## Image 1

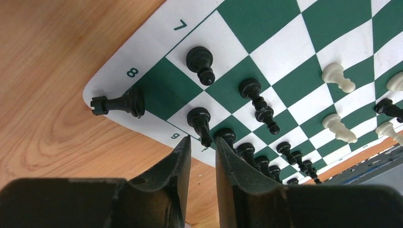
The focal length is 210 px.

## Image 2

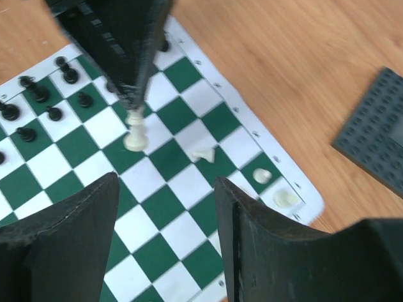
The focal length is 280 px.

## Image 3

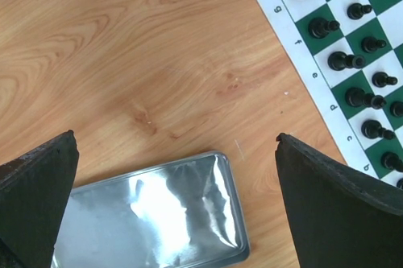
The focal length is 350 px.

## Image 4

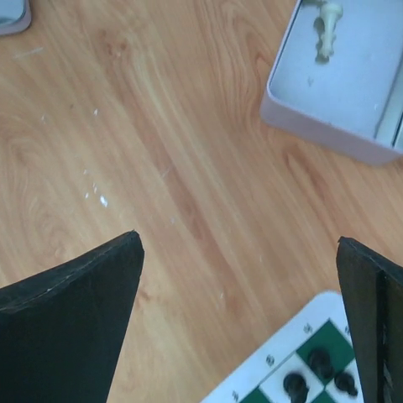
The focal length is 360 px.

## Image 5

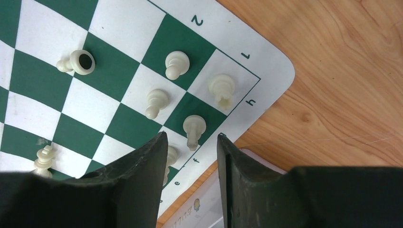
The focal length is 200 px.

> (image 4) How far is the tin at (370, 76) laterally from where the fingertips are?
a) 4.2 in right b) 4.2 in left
a)
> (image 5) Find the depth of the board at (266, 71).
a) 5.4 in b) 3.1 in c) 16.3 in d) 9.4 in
a)
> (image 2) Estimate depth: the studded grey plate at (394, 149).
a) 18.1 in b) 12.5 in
b)
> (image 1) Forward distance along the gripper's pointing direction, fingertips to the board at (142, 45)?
0.6 in.
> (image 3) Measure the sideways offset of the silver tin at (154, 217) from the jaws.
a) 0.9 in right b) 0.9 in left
b)
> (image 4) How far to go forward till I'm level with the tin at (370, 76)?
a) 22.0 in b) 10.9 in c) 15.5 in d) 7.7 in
d)
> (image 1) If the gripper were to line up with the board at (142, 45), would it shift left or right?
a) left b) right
a)
